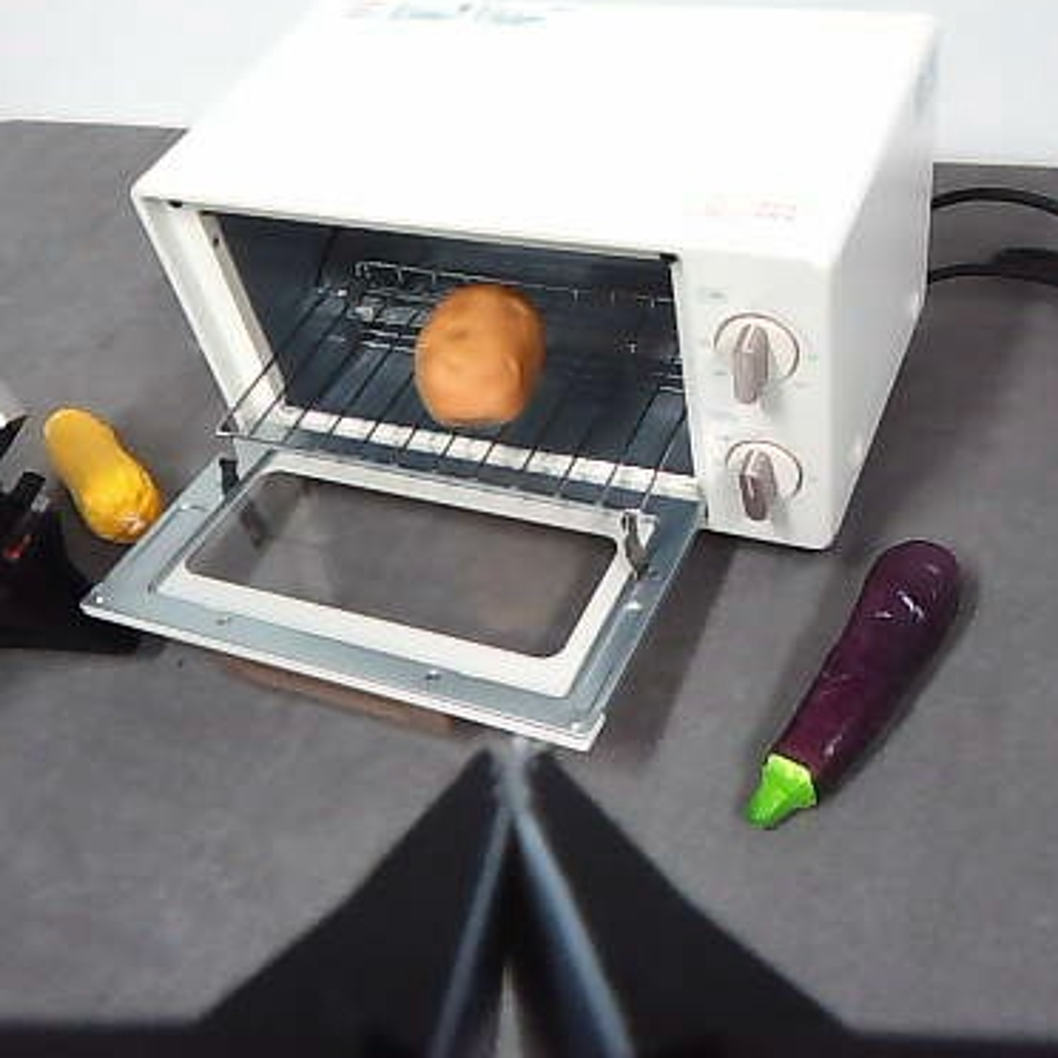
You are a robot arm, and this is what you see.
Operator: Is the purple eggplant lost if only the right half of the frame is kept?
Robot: No
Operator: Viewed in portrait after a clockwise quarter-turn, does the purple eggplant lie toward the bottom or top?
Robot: Bottom
